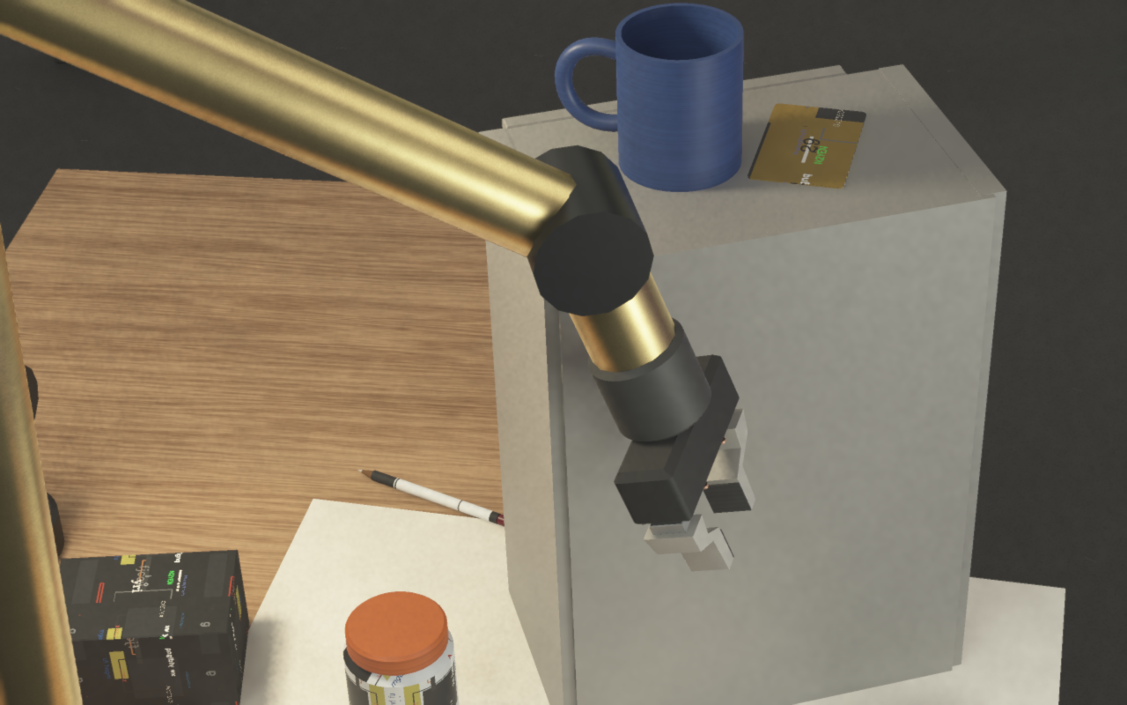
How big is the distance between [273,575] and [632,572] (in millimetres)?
323

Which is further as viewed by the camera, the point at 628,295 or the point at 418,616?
the point at 418,616

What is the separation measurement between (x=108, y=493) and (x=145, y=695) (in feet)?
0.762

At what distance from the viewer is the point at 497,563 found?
1.507 m

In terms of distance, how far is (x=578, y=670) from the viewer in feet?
4.342

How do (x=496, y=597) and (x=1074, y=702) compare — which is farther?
(x=1074, y=702)

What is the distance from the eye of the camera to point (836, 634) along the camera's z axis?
1362mm

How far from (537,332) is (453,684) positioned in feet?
0.823

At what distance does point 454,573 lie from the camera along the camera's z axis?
1501mm

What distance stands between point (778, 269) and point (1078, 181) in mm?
2169

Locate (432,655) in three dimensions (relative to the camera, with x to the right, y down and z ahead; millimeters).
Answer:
(-77, 178, 1299)

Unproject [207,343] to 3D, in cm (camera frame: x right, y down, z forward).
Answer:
(-28.0, -0.7, 173.3)

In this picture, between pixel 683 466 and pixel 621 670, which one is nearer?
pixel 683 466

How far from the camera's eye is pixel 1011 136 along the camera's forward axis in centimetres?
336.7

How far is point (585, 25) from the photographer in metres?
3.710

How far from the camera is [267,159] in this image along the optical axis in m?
3.387

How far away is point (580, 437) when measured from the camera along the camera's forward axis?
1.223 m

